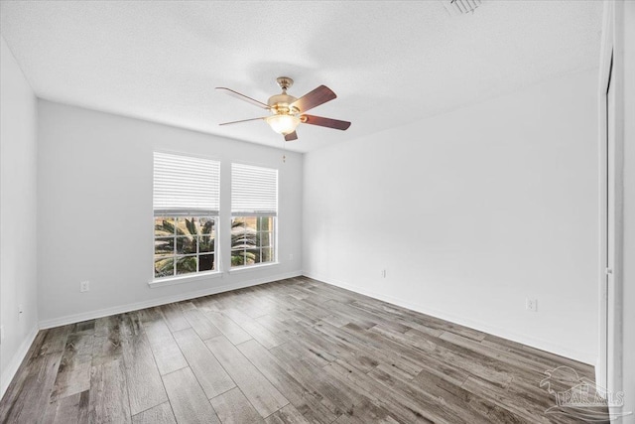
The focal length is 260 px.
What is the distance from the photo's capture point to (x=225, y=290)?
4.47 metres

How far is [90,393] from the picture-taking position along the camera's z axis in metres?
1.97

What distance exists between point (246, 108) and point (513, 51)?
2664 millimetres

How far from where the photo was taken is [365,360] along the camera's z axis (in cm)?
242

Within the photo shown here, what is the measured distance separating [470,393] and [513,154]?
2.33 metres

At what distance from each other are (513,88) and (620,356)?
8.53ft

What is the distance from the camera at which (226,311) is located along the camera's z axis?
3.60 m

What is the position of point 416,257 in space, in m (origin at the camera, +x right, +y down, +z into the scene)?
(1.37, 0.64, 3.66)

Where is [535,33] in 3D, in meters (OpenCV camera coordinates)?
(1.57, -1.29, 1.90)

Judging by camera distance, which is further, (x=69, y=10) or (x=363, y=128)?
(x=363, y=128)

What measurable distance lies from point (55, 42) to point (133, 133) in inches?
67.3

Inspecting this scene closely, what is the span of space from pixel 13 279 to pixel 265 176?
11.6 ft

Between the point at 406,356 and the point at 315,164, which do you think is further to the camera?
the point at 315,164

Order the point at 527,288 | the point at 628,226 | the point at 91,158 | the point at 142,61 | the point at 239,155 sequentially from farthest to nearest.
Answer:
the point at 239,155, the point at 91,158, the point at 527,288, the point at 142,61, the point at 628,226

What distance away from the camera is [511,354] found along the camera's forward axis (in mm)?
2514

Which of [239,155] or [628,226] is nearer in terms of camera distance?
[628,226]

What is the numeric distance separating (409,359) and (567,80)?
9.84ft

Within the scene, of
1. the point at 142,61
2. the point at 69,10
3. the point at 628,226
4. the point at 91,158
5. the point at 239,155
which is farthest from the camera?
the point at 239,155

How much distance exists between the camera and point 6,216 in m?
2.09

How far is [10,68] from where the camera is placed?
2143 millimetres

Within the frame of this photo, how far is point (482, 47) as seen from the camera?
206 centimetres

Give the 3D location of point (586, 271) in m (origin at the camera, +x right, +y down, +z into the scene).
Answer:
(2.44, 0.54, 2.38)

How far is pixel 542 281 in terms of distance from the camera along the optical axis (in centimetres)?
262
